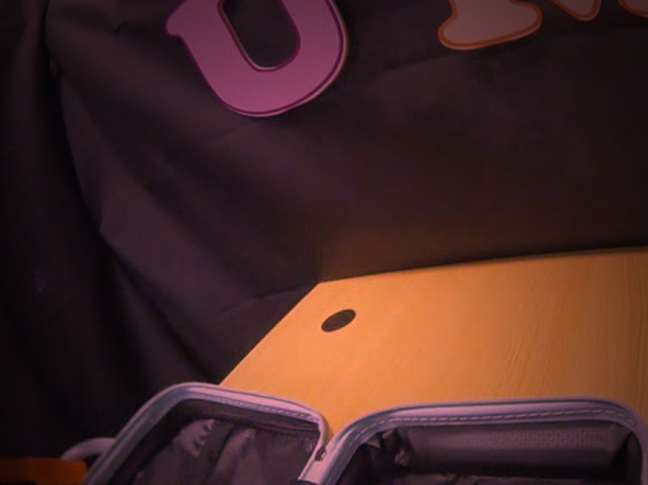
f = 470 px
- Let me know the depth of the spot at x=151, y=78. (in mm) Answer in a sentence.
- The distance from the camera to the spot at x=151, y=78 is 726mm.
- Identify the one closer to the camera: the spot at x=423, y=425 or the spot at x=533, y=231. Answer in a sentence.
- Checking the spot at x=423, y=425 against the spot at x=533, y=231, the one with less depth is the spot at x=423, y=425.
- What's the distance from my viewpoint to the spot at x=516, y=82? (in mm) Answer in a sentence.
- The spot at x=516, y=82 sits 491mm from the camera.
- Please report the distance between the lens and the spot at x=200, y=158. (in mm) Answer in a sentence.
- The spot at x=200, y=158 appears at a camera distance of 751mm.
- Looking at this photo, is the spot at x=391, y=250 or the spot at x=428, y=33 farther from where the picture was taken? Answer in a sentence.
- Checking the spot at x=391, y=250 against the spot at x=428, y=33, the farther from the camera turns out to be the spot at x=391, y=250.
